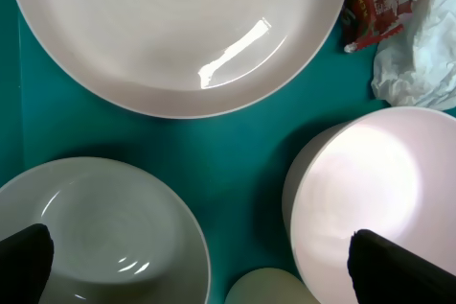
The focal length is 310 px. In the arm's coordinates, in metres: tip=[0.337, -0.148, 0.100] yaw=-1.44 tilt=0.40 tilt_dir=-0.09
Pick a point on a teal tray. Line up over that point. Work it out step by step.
Teal tray: at (221, 156)
Going straight down, the gripper lands at: (186, 175)
Error right in the image ≈ 0.022 m
Error up in the image ≈ 0.012 m
Image right, in the arm's axes = (cos(yaw), sin(yaw)) = (cos(-1.44), sin(-1.44)) = (0.130, -0.991)
Image up, in the arm's axes = (-sin(yaw), cos(yaw)) = (0.991, 0.130)
Move = error right · image right + error up · image up = 0.022 · (0.130, -0.991) + 0.012 · (0.991, 0.130) = (0.015, -0.020) m
New position = tip + move = (0.337, -0.148) + (0.015, -0.020) = (0.352, -0.168) m
Length of the move = √(0.015² + (-0.020)²) = 0.025 m
Lined up to begin with (within 0.02 m)? 0.025 ≥ 0.02, so no
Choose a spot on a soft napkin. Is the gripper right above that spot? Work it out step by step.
Soft napkin: at (429, 60)
Going straight down, the gripper lands at: (186, 175)
Error right in the image ≈ 0.135 m
Error up in the image ≈ 0.070 m
Image right, in the arm's axes = (cos(yaw), sin(yaw)) = (cos(-1.44), sin(-1.44)) = (0.130, -0.991)
Image up, in the arm's axes = (-sin(yaw), cos(yaw)) = (0.991, 0.130)
Move = error right · image right + error up · image up = 0.135 · (0.130, -0.991) + 0.070 · (0.991, 0.130) = (0.087, -0.125) m
New position = tip + move = (0.337, -0.148) + (0.087, -0.125) = (0.424, -0.273) m
Length of the move = √(0.087² + (-0.125)²) = 0.152 m
Lined up (within 0.02 m)? 0.152 ≥ 0.02, so no
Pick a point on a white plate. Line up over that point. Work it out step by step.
White plate: at (183, 35)
Going straight down, the gripper lands at: (186, 175)
Error right in the image ≈ -0.002 m
Error up in the image ≈ 0.086 m
Image right, in the arm's axes = (cos(yaw), sin(yaw)) = (cos(-1.44), sin(-1.44)) = (0.130, -0.991)
Image up, in the arm's axes = (-sin(yaw), cos(yaw)) = (0.991, 0.130)
Move = error right · image right + error up · image up = -0.002 · (0.130, -0.991) + 0.086 · (0.991, 0.130) = (0.085, 0.013) m
New position = tip + move = (0.337, -0.148) + (0.085, 0.013) = (0.422, -0.135) m
Length of the move = √(0.085² + 0.013²) = 0.086 m
Lined up to begin with (within 0.02 m)? 0.086 ≥ 0.02, so no
